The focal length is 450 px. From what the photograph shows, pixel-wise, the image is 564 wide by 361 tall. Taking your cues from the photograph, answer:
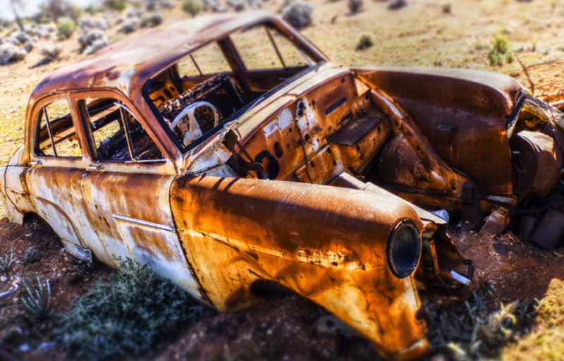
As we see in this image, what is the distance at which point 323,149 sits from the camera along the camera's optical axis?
3531 mm

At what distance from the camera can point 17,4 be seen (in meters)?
19.9

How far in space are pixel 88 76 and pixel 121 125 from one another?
75 cm

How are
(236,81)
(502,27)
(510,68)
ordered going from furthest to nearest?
1. (502,27)
2. (510,68)
3. (236,81)

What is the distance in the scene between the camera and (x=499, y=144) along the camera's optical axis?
3357 mm

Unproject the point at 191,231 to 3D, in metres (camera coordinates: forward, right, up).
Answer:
(2.71, -0.54, -0.31)

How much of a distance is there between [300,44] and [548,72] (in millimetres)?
4648

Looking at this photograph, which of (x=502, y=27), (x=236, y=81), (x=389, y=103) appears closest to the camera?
(x=389, y=103)

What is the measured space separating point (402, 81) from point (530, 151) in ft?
3.84

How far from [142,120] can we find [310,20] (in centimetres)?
1313

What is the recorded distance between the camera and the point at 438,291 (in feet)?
9.11

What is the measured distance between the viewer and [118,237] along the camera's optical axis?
3227mm

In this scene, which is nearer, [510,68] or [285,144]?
[285,144]

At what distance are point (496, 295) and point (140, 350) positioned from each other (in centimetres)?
222

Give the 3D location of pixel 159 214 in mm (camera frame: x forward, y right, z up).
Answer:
(2828, -766, -214)

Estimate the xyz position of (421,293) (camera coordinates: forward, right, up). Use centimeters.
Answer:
(286, 88, -72)

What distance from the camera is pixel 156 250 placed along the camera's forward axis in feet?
9.82

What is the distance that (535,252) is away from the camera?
10.9 feet

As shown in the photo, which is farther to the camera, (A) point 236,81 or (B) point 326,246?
(A) point 236,81

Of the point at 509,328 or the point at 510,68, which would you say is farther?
the point at 510,68

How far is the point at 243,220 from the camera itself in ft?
8.05

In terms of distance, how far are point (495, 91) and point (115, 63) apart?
2.82 meters

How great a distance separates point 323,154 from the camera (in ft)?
11.5
